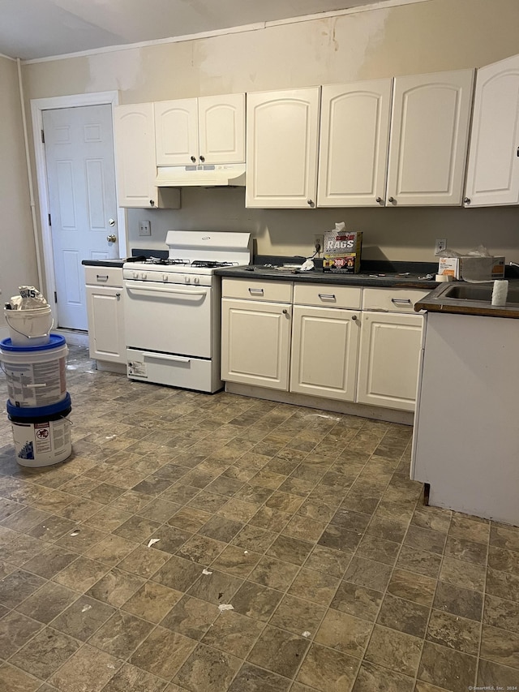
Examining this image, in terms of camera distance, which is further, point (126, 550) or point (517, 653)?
point (126, 550)

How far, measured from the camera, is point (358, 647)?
1.47 m

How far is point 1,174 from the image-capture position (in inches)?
182

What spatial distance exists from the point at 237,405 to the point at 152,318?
0.93 meters

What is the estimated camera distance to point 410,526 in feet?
6.84

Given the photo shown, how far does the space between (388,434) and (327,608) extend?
5.03ft

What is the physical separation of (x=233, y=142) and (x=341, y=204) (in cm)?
92

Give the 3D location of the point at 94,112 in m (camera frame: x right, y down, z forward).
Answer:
(-1.46, -2.06, 4.43)

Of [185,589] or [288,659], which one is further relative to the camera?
[185,589]

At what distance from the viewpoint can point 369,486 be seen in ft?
7.88

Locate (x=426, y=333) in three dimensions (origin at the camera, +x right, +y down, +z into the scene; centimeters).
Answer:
(70, -5, 211)

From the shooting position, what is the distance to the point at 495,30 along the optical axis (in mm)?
2957

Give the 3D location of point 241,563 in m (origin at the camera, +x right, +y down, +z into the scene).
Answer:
(-0.07, 0.79, 1.84)

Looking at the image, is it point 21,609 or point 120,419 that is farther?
point 120,419

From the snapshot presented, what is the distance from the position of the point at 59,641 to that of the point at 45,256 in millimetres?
4227

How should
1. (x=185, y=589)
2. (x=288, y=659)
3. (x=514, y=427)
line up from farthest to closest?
(x=514, y=427), (x=185, y=589), (x=288, y=659)

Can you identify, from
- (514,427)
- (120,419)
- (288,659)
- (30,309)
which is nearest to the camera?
(288,659)

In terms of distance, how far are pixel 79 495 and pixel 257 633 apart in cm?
113

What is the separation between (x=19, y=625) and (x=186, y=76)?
12.6ft

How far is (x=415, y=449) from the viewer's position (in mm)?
2229

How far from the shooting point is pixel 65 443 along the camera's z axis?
8.52ft

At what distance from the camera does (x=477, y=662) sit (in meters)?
1.42

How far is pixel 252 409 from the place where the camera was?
3.40 m
